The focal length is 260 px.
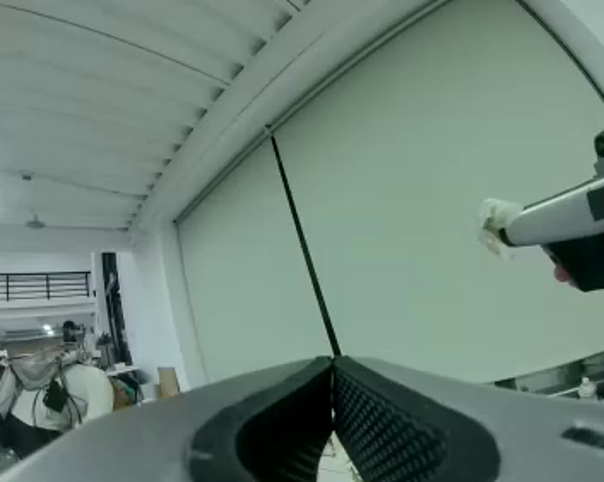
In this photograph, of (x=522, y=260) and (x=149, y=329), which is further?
(x=149, y=329)

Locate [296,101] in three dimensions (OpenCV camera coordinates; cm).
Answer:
(-4.8, -97.9, 167.3)

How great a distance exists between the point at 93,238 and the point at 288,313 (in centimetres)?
304.7

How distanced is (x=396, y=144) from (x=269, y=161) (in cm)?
95.8

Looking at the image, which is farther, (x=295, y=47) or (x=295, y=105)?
(x=295, y=105)

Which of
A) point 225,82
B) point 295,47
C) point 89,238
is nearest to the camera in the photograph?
point 295,47

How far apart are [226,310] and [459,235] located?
1.918 m

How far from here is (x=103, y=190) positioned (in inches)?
93.93

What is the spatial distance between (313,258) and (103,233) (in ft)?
10.479

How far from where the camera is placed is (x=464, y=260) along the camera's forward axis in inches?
41.19

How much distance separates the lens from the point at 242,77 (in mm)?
1644

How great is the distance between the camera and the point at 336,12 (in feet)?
3.811

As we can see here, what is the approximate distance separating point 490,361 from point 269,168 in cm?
179.9

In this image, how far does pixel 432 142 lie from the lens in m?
1.131

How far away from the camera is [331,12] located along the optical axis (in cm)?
117.8

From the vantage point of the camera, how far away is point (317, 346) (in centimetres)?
156.4

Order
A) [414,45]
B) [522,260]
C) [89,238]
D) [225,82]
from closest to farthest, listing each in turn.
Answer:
[522,260], [414,45], [225,82], [89,238]

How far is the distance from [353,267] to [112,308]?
237.50 inches

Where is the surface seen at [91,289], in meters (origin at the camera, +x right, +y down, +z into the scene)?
(-4.836, 1.141, 5.087)

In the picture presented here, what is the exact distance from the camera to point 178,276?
2.714 metres

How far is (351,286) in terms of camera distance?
4.692ft

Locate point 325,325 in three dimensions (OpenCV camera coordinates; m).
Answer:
(0.141, 0.517, 1.525)

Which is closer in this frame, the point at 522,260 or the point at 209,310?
the point at 522,260
